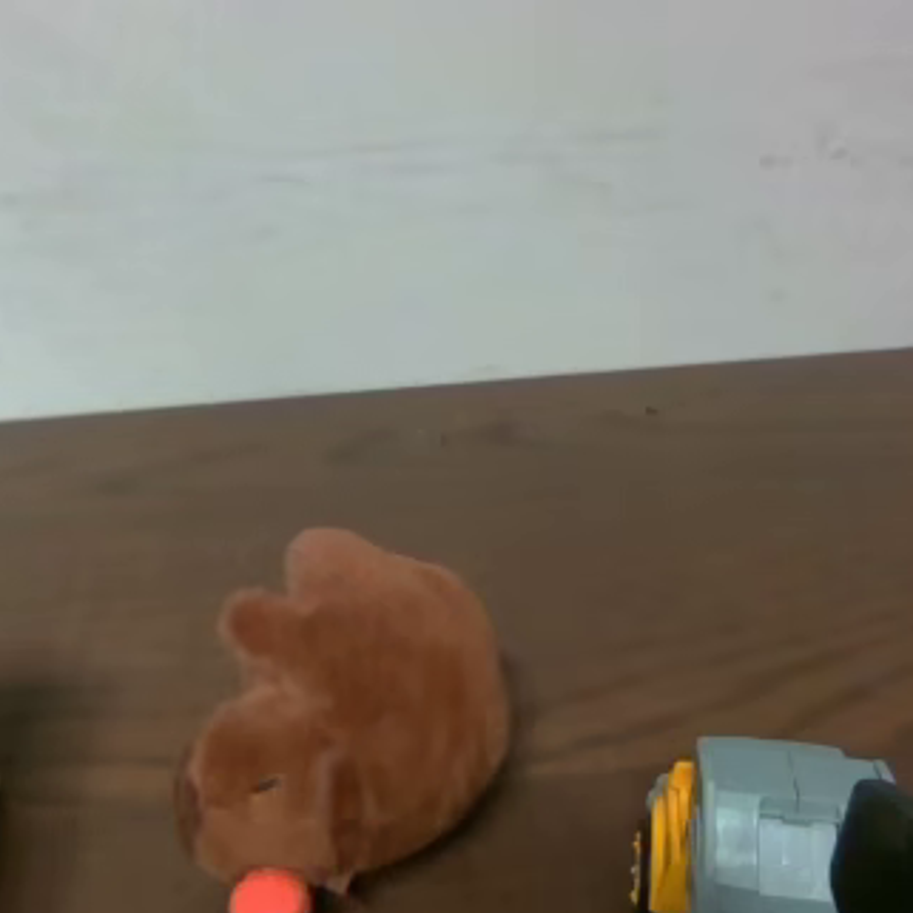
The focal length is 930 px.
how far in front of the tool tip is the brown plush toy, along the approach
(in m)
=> 0.13 meters.
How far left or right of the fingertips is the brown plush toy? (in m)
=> Left 0.01 meters.
